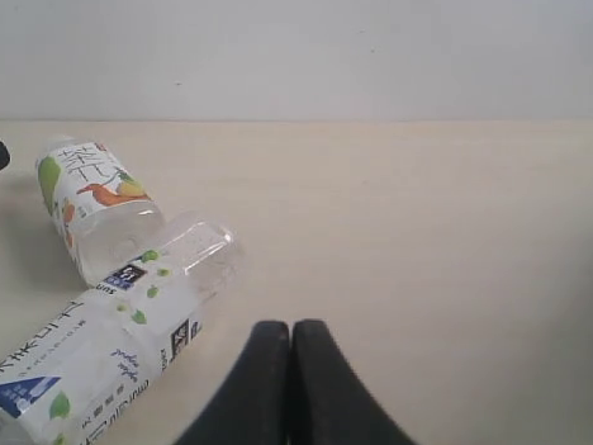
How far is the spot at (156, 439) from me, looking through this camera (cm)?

34.3 centimeters.

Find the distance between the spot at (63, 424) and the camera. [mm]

295 millimeters.

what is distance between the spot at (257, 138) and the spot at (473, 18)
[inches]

9.8 inches.

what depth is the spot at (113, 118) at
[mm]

692 millimeters.

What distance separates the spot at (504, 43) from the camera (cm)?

63.7 centimeters.

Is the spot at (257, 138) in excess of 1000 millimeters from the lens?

Nope.

